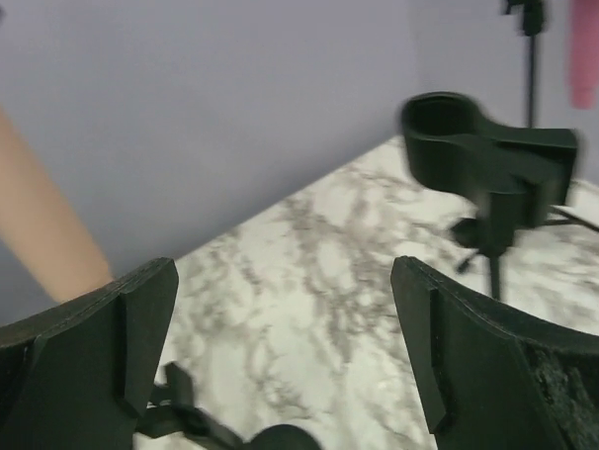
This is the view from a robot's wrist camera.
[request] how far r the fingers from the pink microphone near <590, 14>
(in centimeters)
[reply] 41.9
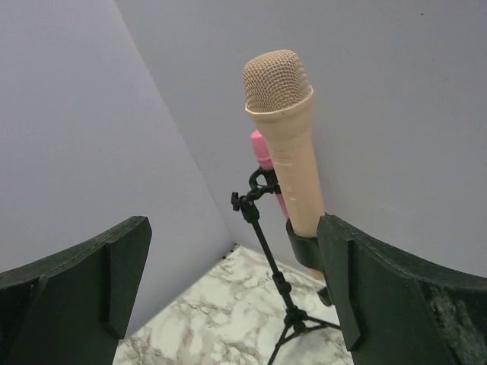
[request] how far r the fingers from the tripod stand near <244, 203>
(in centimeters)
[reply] 27.2
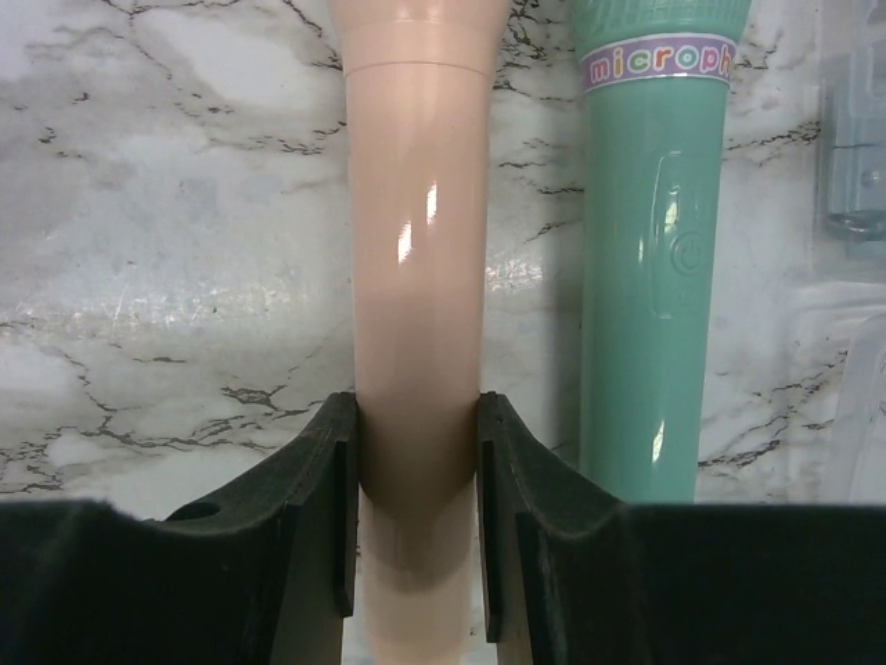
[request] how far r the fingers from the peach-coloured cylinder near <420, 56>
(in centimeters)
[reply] 8.6
